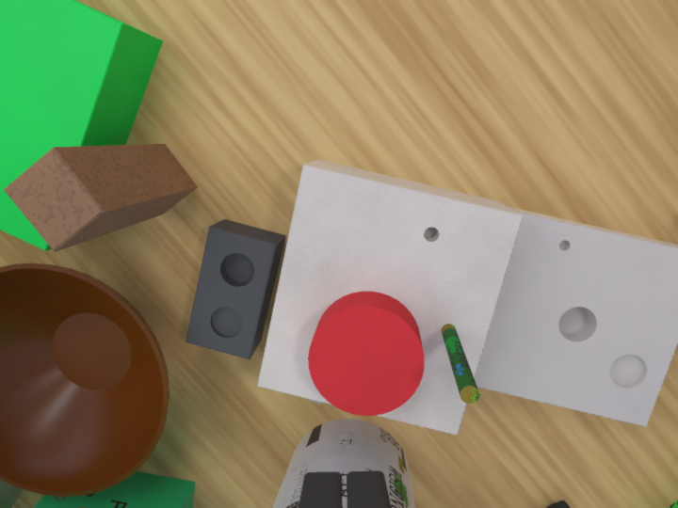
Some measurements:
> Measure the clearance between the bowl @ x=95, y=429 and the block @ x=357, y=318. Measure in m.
0.045
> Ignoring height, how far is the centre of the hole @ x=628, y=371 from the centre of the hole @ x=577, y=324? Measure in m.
0.035
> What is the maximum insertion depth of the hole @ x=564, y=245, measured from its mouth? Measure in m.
0.004
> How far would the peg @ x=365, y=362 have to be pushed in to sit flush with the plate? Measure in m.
0.023
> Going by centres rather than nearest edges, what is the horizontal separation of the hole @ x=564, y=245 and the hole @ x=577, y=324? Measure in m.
0.040
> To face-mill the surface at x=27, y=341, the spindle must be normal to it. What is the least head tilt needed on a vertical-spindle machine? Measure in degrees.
42
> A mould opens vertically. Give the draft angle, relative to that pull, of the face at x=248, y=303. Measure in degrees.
90
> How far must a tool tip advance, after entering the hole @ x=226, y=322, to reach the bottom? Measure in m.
0.003
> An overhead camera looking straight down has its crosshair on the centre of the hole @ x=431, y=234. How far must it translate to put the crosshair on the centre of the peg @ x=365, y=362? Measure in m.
0.055
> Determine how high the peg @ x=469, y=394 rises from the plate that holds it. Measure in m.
0.061
